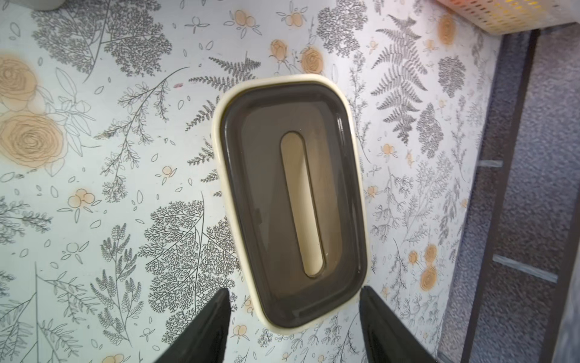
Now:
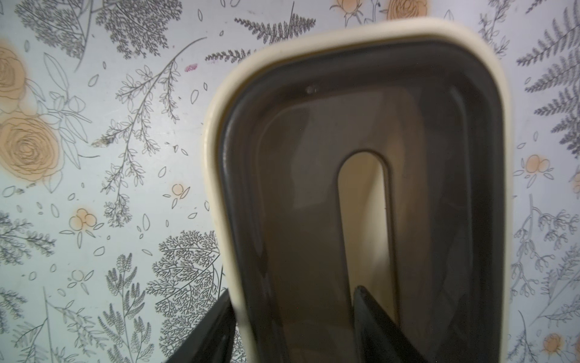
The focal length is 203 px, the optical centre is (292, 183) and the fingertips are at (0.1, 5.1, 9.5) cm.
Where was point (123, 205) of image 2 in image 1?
[120, 184]
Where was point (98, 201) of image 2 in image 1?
[98, 182]
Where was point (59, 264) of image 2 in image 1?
[54, 239]
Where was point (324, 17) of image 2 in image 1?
[265, 62]
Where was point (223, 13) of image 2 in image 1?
[201, 53]
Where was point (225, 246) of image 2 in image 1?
[227, 198]
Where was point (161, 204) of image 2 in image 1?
[153, 182]
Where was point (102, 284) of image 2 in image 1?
[96, 253]
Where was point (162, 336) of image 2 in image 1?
[151, 293]
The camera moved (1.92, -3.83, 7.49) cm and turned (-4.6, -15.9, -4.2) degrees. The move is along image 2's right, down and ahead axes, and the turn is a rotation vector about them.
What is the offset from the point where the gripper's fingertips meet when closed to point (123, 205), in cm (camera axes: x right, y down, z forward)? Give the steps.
Match in image 1: (120, 184)
Lens distortion: small
With the camera's turn undone = (120, 184) rotated by (4.6, 15.9, 4.2) degrees = (200, 160)
Parallax in x = 200 - 123 = 77 px
Pixels from centre = 200 - 292 = -92 px
Depth = (focal length * move right - pixels from centre * move ahead) / parallax = (203 * 1.92 - (-92) * 7.49) / 77 = (389.76 - (-689.08)) / 77 = 1078.84 / 77 = 14.0 cm
Right of the camera: about -11.8 cm
Down from the camera: about 1.4 cm
From the fingertips = (right, down, depth) - fingertips = (-11.8, 1.4, 14.0) - (0.1, 5.1, 9.5) = (-11.9, -3.7, 4.5) cm
Between the fingers? no
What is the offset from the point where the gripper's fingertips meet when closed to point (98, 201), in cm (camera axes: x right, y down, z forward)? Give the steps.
Match in image 1: (98, 182)
Lens distortion: small
With the camera's turn undone = (98, 182) rotated by (4.6, 15.9, 4.2) degrees = (185, 157)
Parallax in x = 185 - 98 = 87 px
Pixels from centre = 185 - 292 = -107 px
Depth = (focal length * move right - pixels from centre * move ahead) / parallax = (203 * 1.92 - (-107) * 7.49) / 87 = (389.76 - (-801.43)) / 87 = 1191.19 / 87 = 13.7 cm
Right of the camera = (x - centre x) * depth / focal length = (98 - 292) * 13.7 / 203 = -13.1 cm
Down from the camera = (y - centre y) * depth / focal length = (201 - 183) * 13.7 / 203 = 1.2 cm
From the fingertips = (right, down, depth) - fingertips = (-13.1, 1.2, 13.7) - (0.1, 5.1, 9.5) = (-13.2, -3.9, 4.2) cm
Between the fingers? no
